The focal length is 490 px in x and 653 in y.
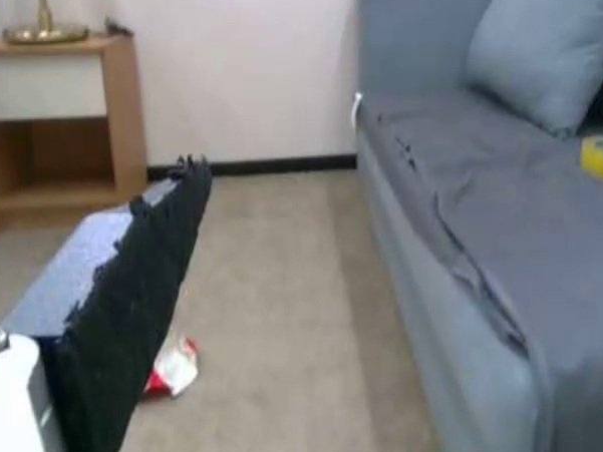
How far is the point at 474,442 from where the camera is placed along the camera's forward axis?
0.669 m

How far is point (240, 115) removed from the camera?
6.441ft

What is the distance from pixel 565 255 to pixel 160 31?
1601 mm

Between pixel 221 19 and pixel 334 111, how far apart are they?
506 millimetres

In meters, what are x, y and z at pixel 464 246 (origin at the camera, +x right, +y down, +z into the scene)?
(0.249, 0.024, 0.723)

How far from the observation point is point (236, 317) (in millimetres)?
1254

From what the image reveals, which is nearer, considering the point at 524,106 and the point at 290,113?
the point at 524,106

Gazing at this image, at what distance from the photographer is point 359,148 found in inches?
64.27

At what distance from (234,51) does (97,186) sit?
23.63 inches

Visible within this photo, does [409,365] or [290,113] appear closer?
[409,365]

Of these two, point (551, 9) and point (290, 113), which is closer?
point (551, 9)

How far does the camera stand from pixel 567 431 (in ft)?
1.659

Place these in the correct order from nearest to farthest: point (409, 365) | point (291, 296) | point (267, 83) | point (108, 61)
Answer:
point (409, 365), point (291, 296), point (108, 61), point (267, 83)

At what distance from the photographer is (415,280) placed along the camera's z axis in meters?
0.898

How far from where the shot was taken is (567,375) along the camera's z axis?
1.648 ft

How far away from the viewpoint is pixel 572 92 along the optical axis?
1121mm

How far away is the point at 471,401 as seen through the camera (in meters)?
0.638

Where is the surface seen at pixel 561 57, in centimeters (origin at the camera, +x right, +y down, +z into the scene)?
(65.9, -32.0, 114.2)

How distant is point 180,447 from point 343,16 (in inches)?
53.07

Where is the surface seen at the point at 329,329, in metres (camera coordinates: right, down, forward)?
(0.071, 0.185, 1.188)

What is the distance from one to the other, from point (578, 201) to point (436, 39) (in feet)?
3.257

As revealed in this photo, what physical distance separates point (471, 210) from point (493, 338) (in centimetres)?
27.7

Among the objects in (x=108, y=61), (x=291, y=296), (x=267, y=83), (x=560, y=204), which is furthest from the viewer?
(x=267, y=83)
